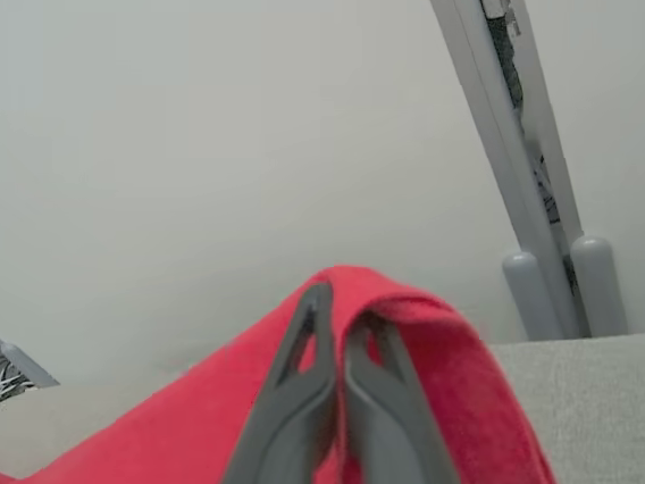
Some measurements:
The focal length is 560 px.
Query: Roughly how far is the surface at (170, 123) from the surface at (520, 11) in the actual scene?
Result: I'd say 372 mm.
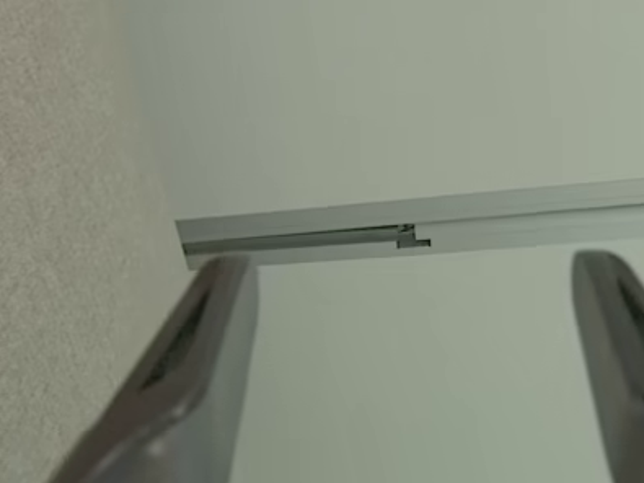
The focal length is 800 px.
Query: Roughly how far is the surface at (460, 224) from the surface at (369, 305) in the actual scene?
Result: I'd say 133 mm.
